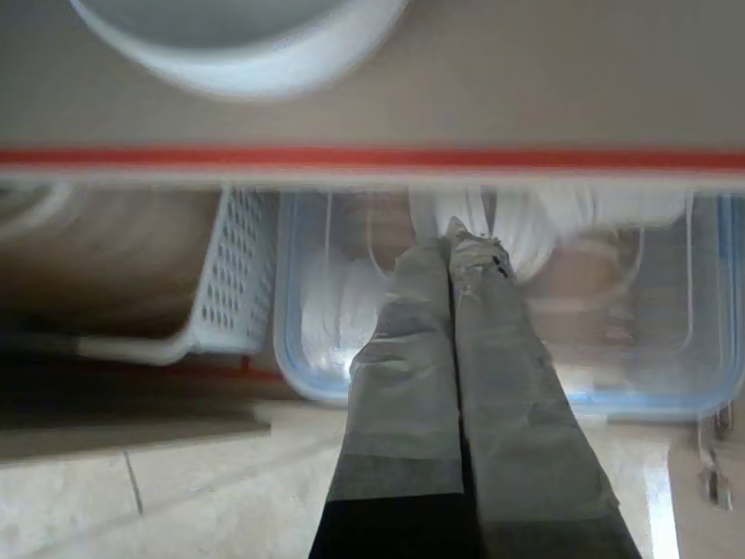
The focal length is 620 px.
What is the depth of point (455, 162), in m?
0.225
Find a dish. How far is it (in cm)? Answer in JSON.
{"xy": [231, 6], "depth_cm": 21.3}
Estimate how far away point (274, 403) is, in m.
0.611
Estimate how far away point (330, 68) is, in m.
0.190
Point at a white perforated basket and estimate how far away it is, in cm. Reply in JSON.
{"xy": [231, 275], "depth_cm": 51.3}
